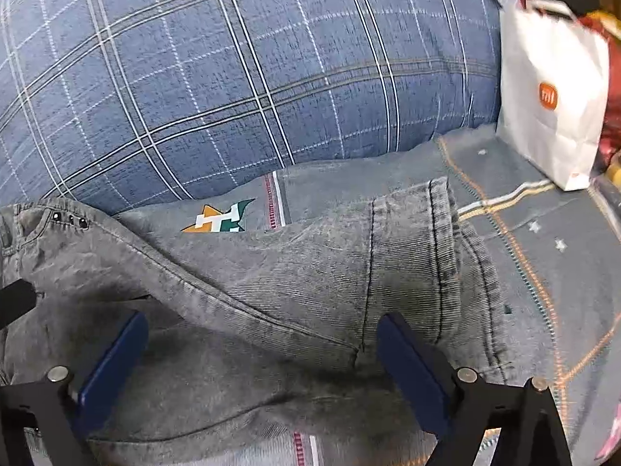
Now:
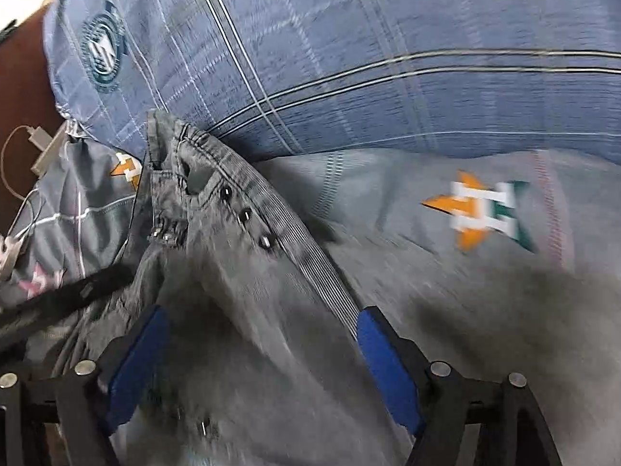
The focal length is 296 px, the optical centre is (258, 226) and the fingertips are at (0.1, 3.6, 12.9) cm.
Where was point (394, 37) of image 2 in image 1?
[140, 120]
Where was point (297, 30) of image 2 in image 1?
[78, 126]
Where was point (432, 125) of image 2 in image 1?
[178, 178]
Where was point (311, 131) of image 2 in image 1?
[96, 202]
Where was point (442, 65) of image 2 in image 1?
[176, 131]
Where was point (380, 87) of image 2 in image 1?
[134, 159]
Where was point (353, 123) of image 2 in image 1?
[122, 190]
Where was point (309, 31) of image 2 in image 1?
[85, 126]
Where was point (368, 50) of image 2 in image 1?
[123, 133]
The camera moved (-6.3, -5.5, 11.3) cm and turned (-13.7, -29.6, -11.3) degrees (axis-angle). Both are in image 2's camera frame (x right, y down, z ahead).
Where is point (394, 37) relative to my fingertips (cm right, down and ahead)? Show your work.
Match in image 1: (140, 120)
Lens distortion: too large to triangulate
Depth by eye ≈ 21.2 cm
Right of the camera ≈ 12.6 cm
Down from the camera ≈ -17.5 cm
From the fingertips = (right, down, depth) − fingertips = (12.6, -17.5, 21.2) − (0.1, 3.6, 12.9) = (12.5, -21.1, 8.3) cm
Between the fingers? no
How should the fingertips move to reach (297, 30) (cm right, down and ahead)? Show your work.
Match in image 1: (78, 126)
Lens distortion: too large to triangulate
Depth by eye ≈ 25.1 cm
Right of the camera ≈ 3.9 cm
Down from the camera ≈ -19.9 cm
From the fingertips = (right, down, depth) − fingertips = (3.9, -19.9, 25.1) − (0.1, 3.6, 12.9) = (3.8, -23.5, 12.2) cm
Between the fingers? no
